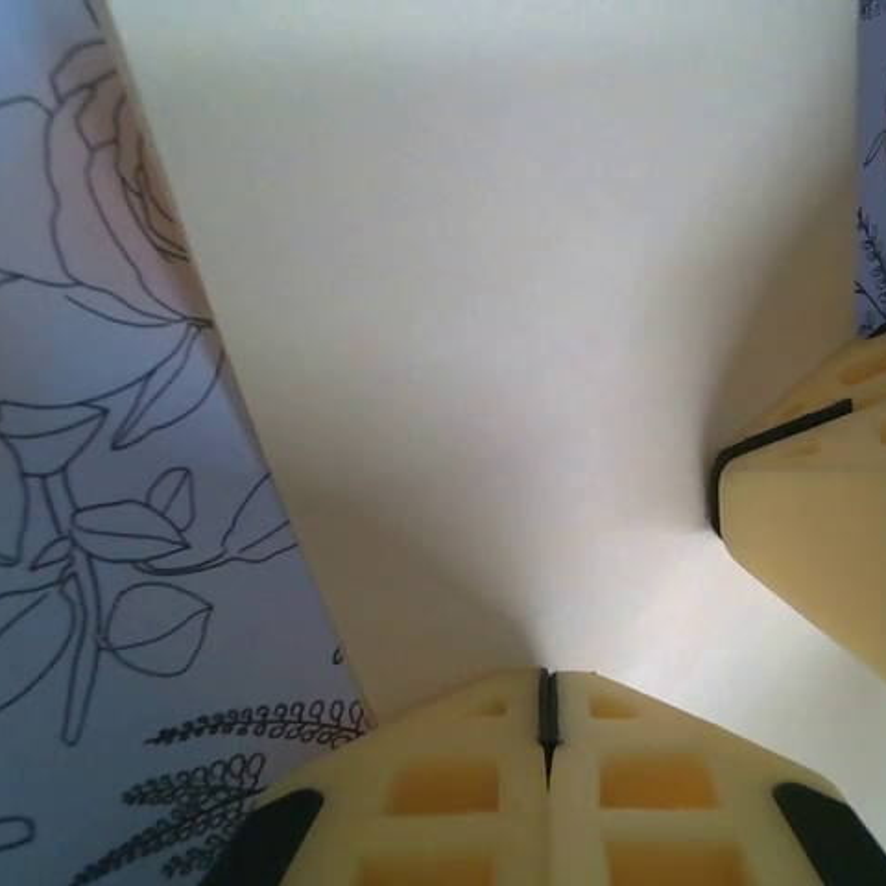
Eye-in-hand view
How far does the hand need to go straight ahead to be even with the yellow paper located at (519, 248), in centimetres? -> 1.8 cm in the pointing direction.
